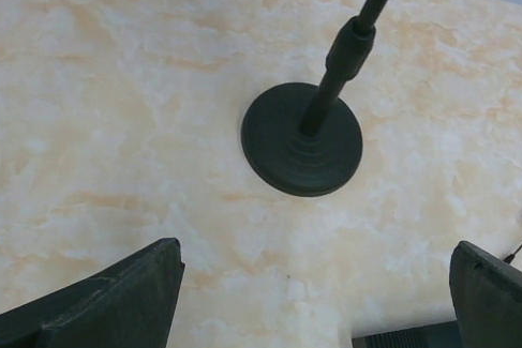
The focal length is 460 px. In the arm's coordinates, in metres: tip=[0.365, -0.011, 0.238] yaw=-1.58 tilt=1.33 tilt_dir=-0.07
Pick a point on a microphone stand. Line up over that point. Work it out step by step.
Microphone stand: at (301, 138)
Where the gripper would land: (234, 344)
Error right in the image ≈ 0.041 m
Error up in the image ≈ 0.168 m
Image right, in the arm's axes = (cos(yaw), sin(yaw)) = (cos(-1.58), sin(-1.58)) = (-0.009, -1.000)
Image up, in the arm's axes = (-sin(yaw), cos(yaw)) = (1.000, -0.009)
Move = error right × image right + error up × image up = 0.041 × (-0.009, -1.000) + 0.168 × (1.000, -0.009) = (0.168, -0.043) m
Target = tip + move = (0.365, -0.011) + (0.168, -0.043) = (0.533, -0.054) m
Distance to move = √(0.168² + (-0.043)²) = 0.173 m
Lined up to begin with (within 0.02 m)? 0.173 ≥ 0.02, so no
